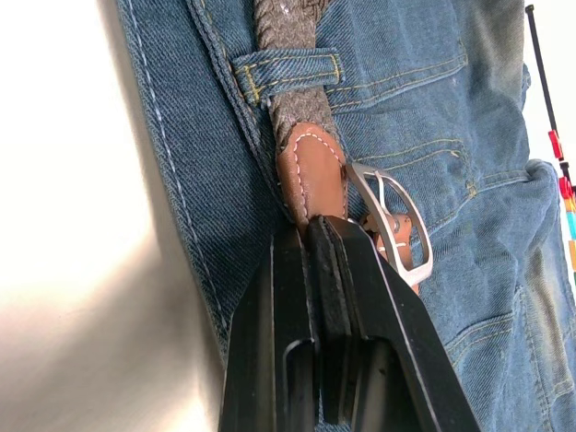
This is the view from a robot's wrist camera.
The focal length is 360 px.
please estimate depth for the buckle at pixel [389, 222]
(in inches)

4 in.

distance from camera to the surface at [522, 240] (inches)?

11 in.

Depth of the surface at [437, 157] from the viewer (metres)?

0.18 m.

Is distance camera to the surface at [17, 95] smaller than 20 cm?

Yes.

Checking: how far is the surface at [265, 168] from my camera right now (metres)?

0.10 m.

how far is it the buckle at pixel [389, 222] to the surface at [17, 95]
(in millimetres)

99 mm.

